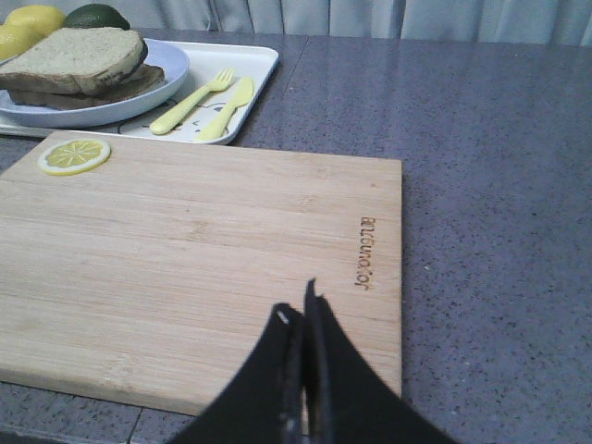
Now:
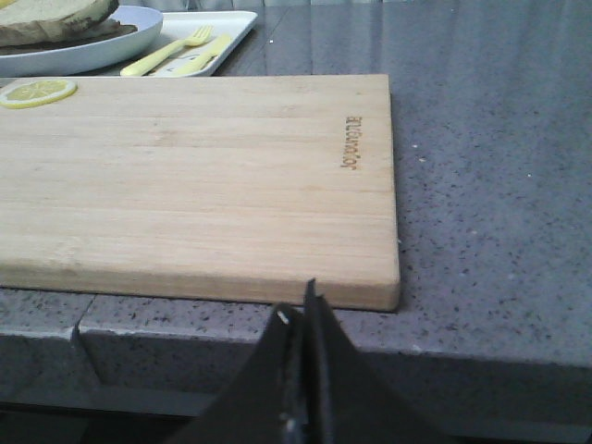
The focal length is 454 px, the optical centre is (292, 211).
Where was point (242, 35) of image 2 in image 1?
[265, 80]
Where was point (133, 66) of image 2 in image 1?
[162, 119]
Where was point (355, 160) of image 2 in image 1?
[368, 277]
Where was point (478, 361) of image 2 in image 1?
out of view
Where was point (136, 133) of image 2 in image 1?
[170, 221]
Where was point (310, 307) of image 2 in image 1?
on the gripper
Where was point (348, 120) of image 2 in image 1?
[362, 222]
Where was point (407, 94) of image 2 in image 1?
[417, 178]
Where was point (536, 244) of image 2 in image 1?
[519, 382]
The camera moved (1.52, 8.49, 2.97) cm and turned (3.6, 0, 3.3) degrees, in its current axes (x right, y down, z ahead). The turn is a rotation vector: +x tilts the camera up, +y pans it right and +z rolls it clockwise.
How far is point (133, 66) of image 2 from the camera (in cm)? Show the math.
Match in image 1: (162, 119)
Lens distortion: small
Without the rotation = (162, 119) rotated by (-3.6, 0, -3.3) degrees = (159, 156)
Shift in y = 156 - 66 = 90 px
Pixels from centre = 156 - 211 = -55 px
Depth = (focal length * move down - pixels from centre * move ahead) / shift = (454 * 8.49 - (-55) * 2.97) / 90 = (3854.46 - (-163.35)) / 90 = 4017.81 / 90 = 44.6 cm
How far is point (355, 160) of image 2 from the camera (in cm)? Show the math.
Match in image 1: (368, 277)
Lens distortion: small
Without the rotation = (368, 277) rotated by (-3.6, 0, -3.3) degrees = (373, 302)
Shift in y = 302 - 160 = 142 px
Pixels from centre = 302 - 211 = 91 px
Depth = (focal length * move down - pixels from centre * move ahead) / shift = (454 * 8.49 - 91 * 2.97) / 142 = (3854.46 - 270.27) / 142 = 3584.19 / 142 = 25.2 cm
